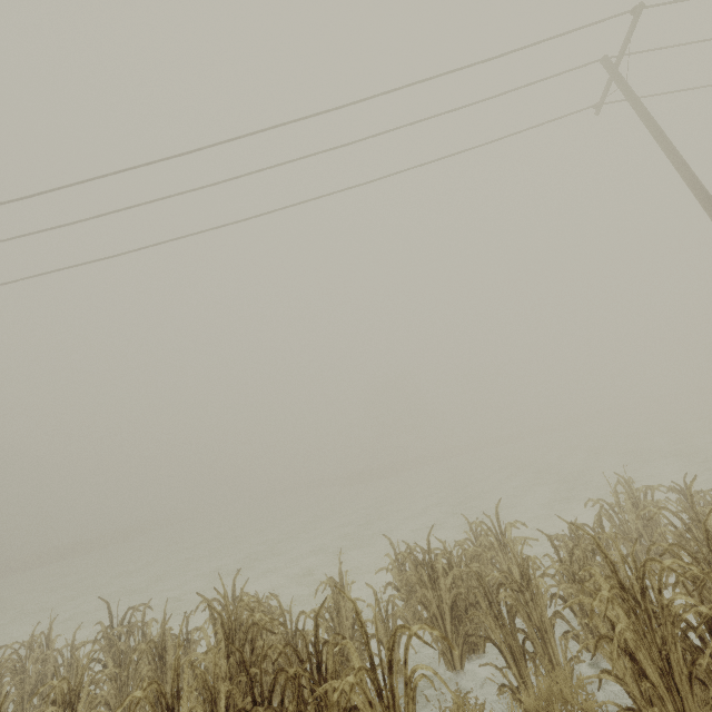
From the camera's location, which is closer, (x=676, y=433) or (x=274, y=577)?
(x=274, y=577)

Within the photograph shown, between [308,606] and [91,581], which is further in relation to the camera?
[91,581]

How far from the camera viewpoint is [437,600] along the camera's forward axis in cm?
538

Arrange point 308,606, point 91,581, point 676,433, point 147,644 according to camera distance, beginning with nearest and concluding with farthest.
point 147,644 < point 308,606 < point 91,581 < point 676,433

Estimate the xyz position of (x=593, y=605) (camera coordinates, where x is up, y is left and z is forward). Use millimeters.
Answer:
(-1892, -1800, 2697)

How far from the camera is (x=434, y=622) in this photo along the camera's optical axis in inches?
211

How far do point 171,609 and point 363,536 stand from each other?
28.1 ft

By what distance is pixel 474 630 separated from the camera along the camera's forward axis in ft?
17.7

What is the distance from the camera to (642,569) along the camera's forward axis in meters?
2.88

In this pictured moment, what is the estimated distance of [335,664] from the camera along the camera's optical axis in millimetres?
3285

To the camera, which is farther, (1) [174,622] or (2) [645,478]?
(2) [645,478]

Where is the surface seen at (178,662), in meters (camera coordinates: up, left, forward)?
(-2.67, 1.54, 3.10)

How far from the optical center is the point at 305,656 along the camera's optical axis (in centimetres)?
487

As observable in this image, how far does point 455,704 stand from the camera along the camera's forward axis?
3.47 m

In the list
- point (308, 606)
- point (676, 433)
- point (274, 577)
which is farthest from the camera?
point (676, 433)

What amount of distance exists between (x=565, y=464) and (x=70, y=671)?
91.4ft
